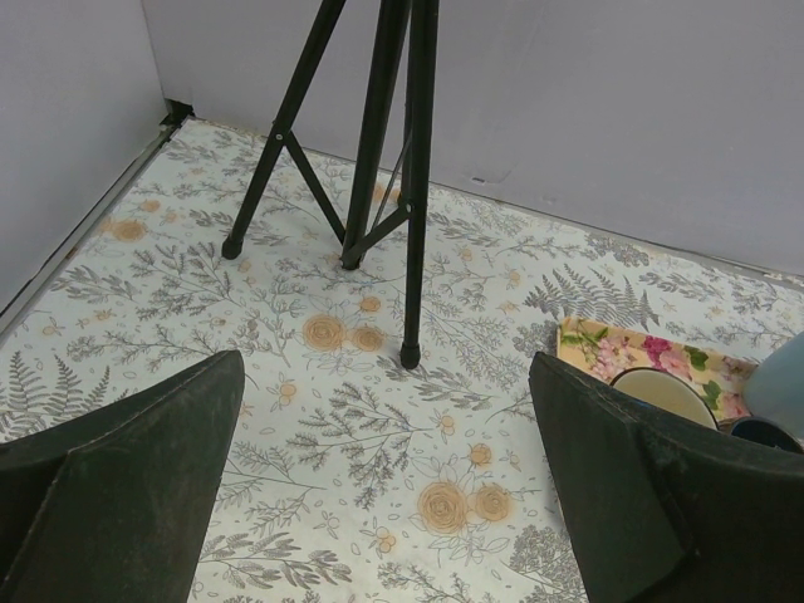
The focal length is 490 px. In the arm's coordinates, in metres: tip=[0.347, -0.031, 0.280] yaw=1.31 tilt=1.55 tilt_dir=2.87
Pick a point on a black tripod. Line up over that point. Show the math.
Black tripod: at (392, 30)
Going straight down, the gripper lands at: (317, 552)
Error right in the picture ~ 0.002 m
Error up in the picture ~ 0.252 m
Picture right, in the arm's axes = (cos(yaw), sin(yaw)) = (cos(1.31), sin(1.31)) = (0.258, 0.966)
Picture up, in the arm's axes = (-sin(yaw), cos(yaw)) = (-0.966, 0.258)
Move = error right * picture right + error up * picture up = 0.002 * (0.258, 0.966) + 0.252 * (-0.966, 0.258) = (-0.243, 0.067) m
Target = tip + move = (0.347, -0.031) + (-0.243, 0.067) = (0.104, 0.036) m
Distance to move = sqrt((-0.243)**2 + 0.067**2) = 0.252 m
Lined up before moving (within 0.02 m)? 0.252 >= 0.02, so no
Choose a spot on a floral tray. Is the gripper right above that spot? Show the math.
Floral tray: at (604, 351)
Going straight down, the gripper lands at: (317, 552)
Error right in the picture ~ 0.268 m
Error up in the picture ~ 0.194 m
Picture right, in the arm's axes = (cos(yaw), sin(yaw)) = (cos(1.31), sin(1.31)) = (0.258, 0.966)
Picture up, in the arm's axes = (-sin(yaw), cos(yaw)) = (-0.966, 0.258)
Move = error right * picture right + error up * picture up = 0.268 * (0.258, 0.966) + 0.194 * (-0.966, 0.258) = (-0.118, 0.309) m
Target = tip + move = (0.347, -0.031) + (-0.118, 0.309) = (0.229, 0.278) m
Distance to move = sqrt((-0.118)**2 + 0.309**2) = 0.331 m
Lined up (within 0.02 m)? 0.331 >= 0.02, so no
